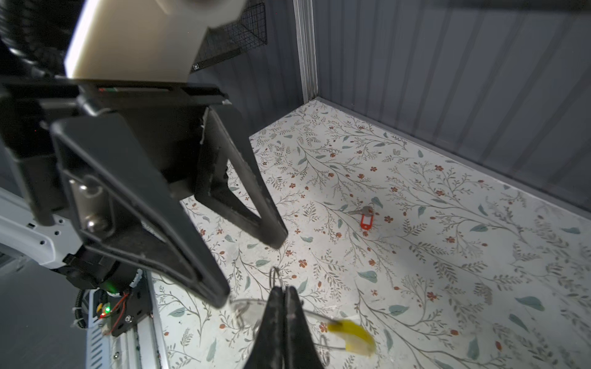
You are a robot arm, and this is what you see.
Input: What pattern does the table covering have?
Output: It has a pattern of leafy branches with small flowers on a pale background.
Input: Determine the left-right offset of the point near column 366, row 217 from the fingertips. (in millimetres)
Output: right 182 millimetres
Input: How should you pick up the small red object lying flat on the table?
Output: Pinch it gently by its edges.
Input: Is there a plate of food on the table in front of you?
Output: No, there is no plate of food on the table.
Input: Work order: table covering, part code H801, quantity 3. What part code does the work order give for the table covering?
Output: H801
